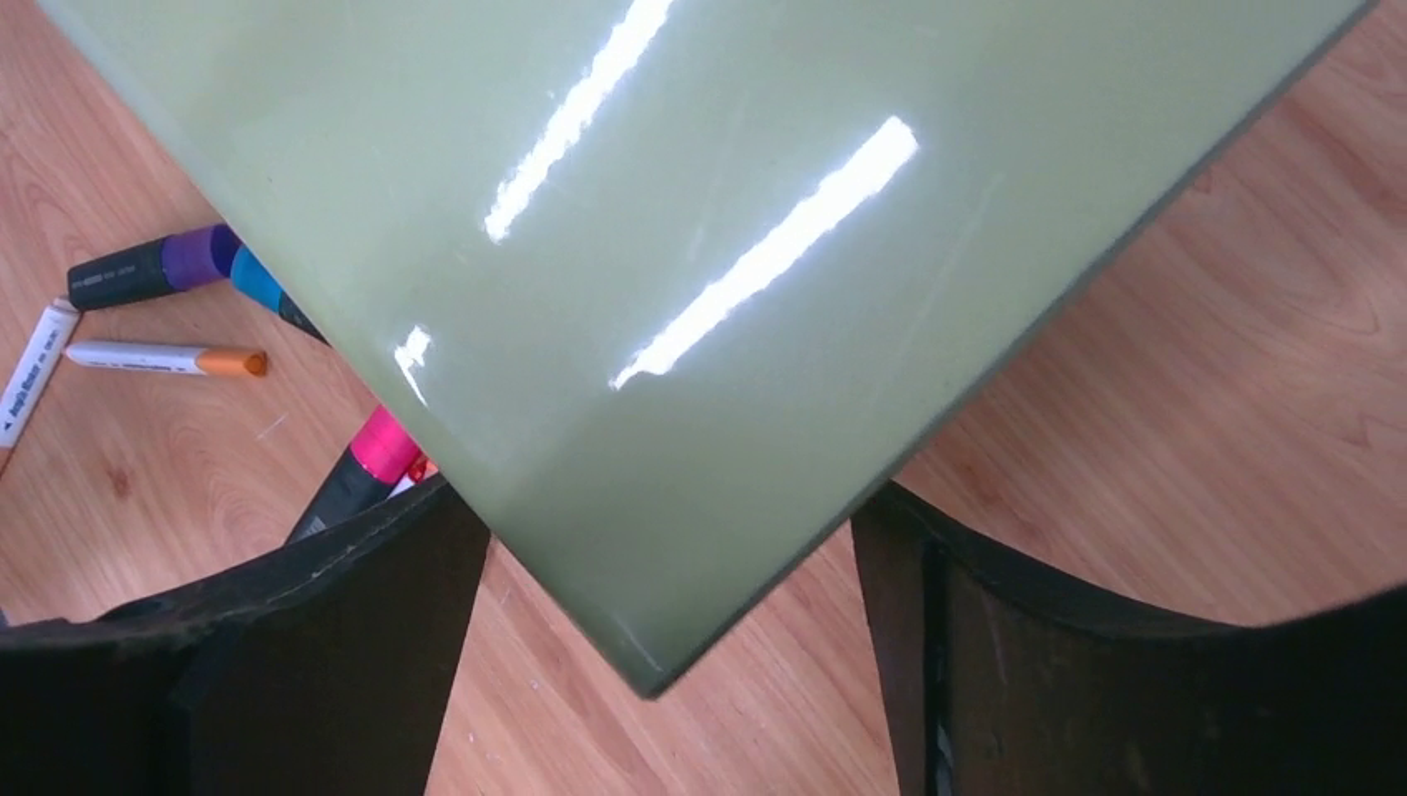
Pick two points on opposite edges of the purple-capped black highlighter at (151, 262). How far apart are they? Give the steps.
Real span ≈ 2.5 cm
Opposite edges: (146, 242), (160, 295)
Span in pixels = √((160 - 146)² + (295 - 242)²) = 55 px
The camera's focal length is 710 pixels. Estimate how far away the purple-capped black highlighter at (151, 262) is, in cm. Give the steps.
Depth = focal length · real span / span in pixels = 710 · 2.5 / 55 = 32.3 cm
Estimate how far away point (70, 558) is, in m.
0.37
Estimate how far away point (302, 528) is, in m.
0.31
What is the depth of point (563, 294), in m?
0.10
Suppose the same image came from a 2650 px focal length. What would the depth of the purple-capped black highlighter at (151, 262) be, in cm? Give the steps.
Depth = focal length · real span / span in pixels = 2650 · 2.5 / 55 = 120.5 cm
